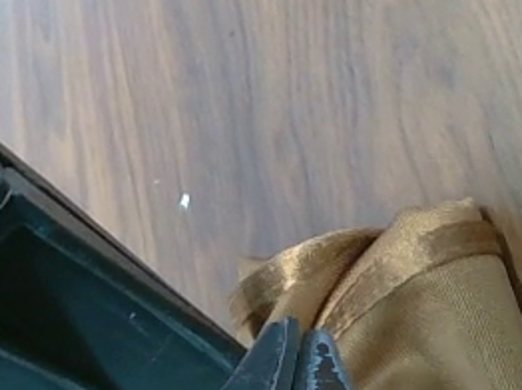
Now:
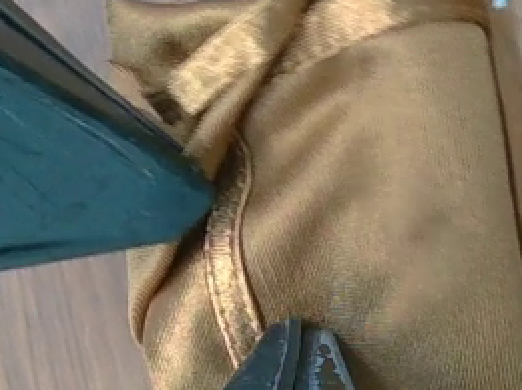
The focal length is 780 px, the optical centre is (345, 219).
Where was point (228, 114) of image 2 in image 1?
hidden
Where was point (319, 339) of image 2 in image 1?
on the gripper
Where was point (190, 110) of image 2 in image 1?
hidden
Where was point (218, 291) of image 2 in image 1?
out of view
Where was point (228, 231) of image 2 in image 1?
out of view
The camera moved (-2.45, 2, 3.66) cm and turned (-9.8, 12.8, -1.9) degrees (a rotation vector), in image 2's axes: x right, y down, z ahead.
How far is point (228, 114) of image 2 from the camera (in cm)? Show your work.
In image 1: hidden, so can't triangulate
Depth ≈ 15.1 cm
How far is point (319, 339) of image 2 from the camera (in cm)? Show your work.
In image 1: it moves with the camera, so can't triangulate
Depth ≈ 13.4 cm
